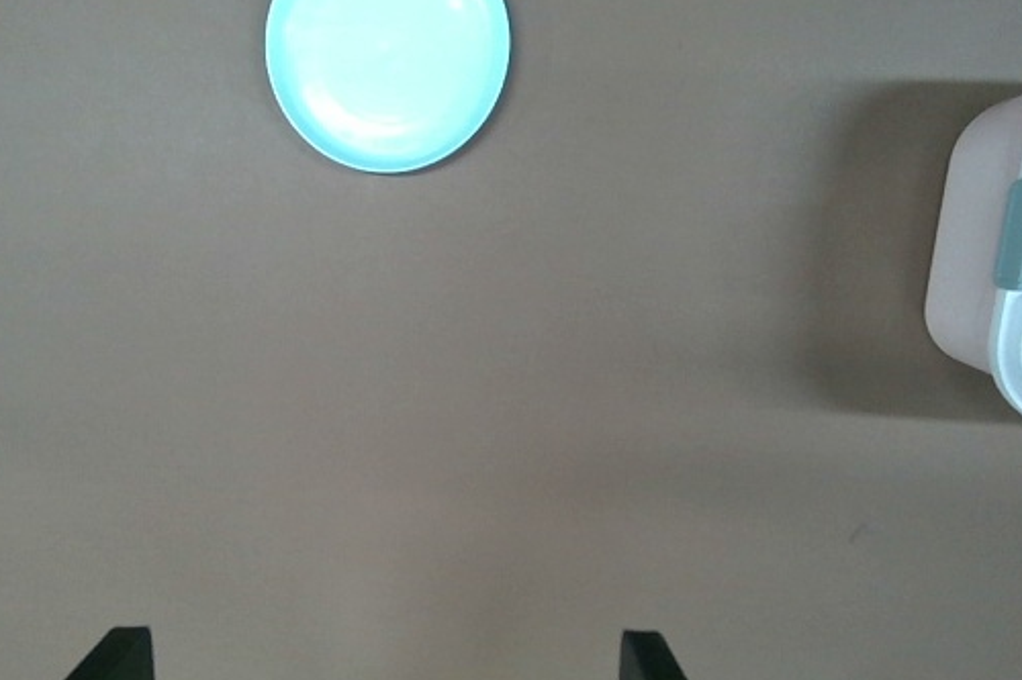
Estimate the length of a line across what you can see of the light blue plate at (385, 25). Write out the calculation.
Actual size ≈ 18.5 cm
Edges: (266, 43), (509, 43)
Size in the image = 509 - 266 = 243 px
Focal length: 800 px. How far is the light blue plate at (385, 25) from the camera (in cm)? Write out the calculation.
Depth = focal length * actual size / size in the image = 800 * 18.5 / 243 = 60.9 cm
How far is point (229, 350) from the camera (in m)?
0.668
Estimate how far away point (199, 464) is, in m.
0.690
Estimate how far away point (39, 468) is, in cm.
70.2
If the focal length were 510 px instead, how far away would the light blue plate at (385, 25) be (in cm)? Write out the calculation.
Depth = focal length * actual size / size in the image = 510 * 18.5 / 243 = 38.8 cm
